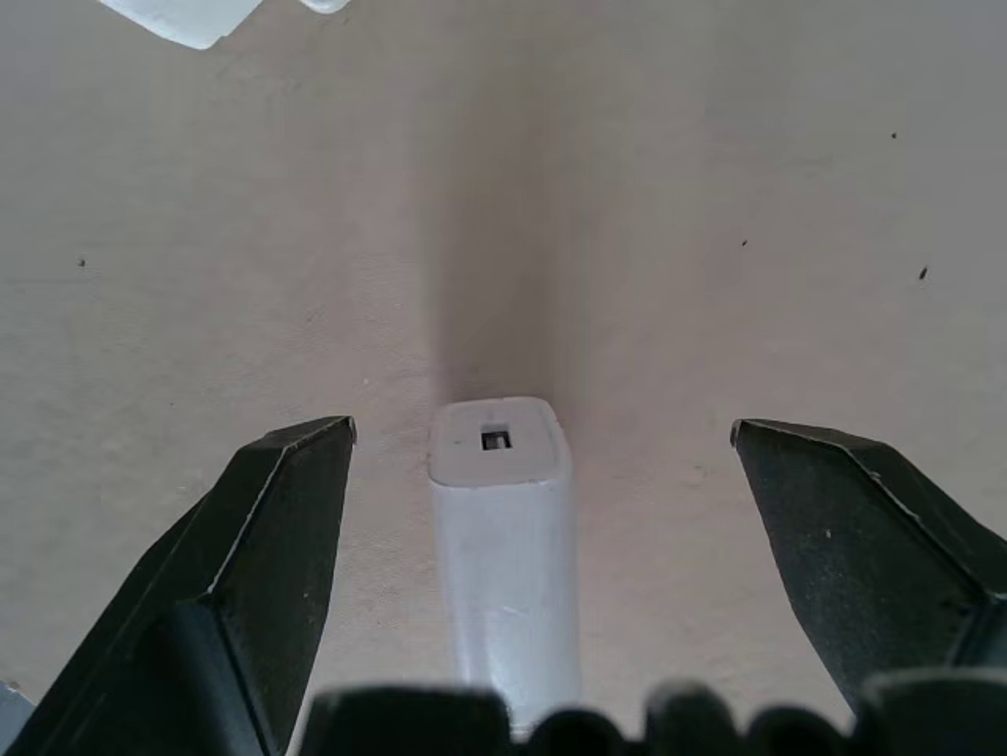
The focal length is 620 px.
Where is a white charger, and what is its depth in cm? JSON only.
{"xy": [501, 471], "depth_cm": 10.5}
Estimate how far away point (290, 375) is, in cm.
13.2
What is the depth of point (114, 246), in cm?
12.2
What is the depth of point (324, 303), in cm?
12.8
